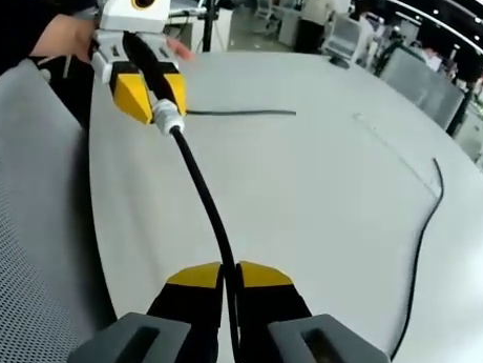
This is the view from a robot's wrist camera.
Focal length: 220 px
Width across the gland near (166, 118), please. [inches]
About 0.8 in, judging by the image.
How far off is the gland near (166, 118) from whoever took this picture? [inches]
6.1 in or so.
